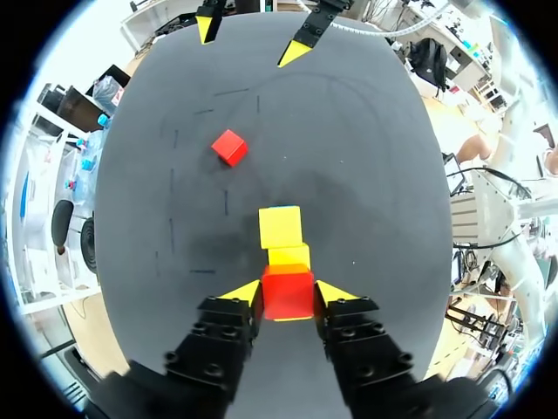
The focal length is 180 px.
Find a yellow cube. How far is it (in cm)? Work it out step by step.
Pixel: (280, 222)
Opposite edges: (260, 228), (301, 225)
Size in pixels = √((301 - 260)² + (228 - 225)²) = 41 px
Actual size ≈ 3.0 cm
Depth = focal length · actual size / size in pixels = 180 · 3.0 / 41 = 13.2 cm
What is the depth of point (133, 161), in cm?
21.9
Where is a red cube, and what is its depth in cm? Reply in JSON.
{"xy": [229, 146], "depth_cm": 20.0}
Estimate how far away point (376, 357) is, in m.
0.046
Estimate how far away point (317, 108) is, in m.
0.242
